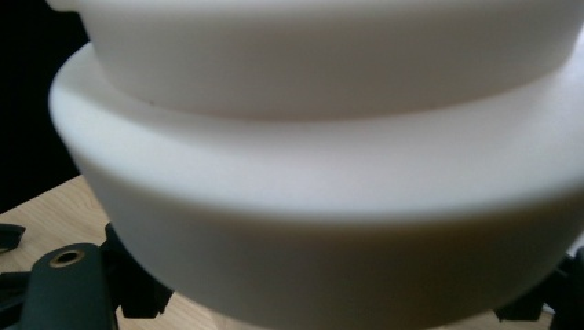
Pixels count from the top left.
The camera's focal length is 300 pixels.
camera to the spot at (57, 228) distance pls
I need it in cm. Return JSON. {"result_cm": 33.1}
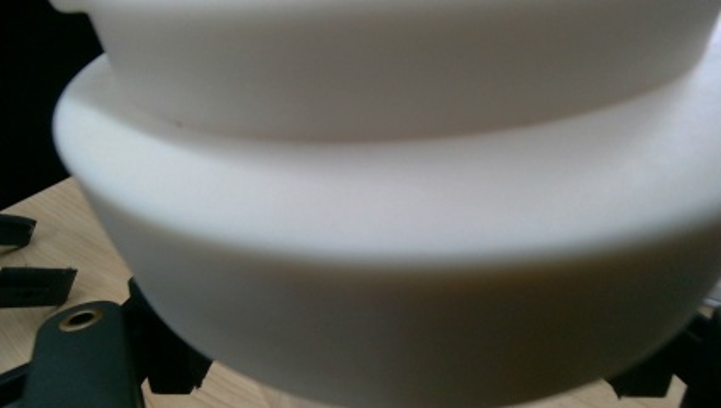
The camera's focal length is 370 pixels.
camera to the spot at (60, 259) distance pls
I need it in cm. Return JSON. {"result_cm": 28.5}
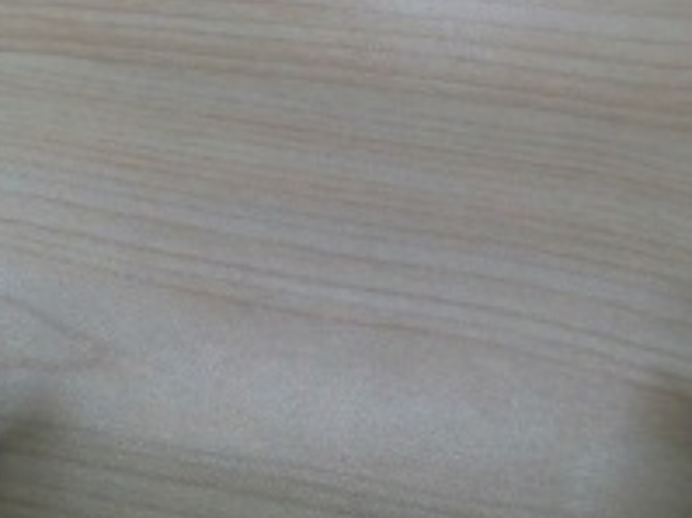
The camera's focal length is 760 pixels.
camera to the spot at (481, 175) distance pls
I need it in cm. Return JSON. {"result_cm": 11.8}
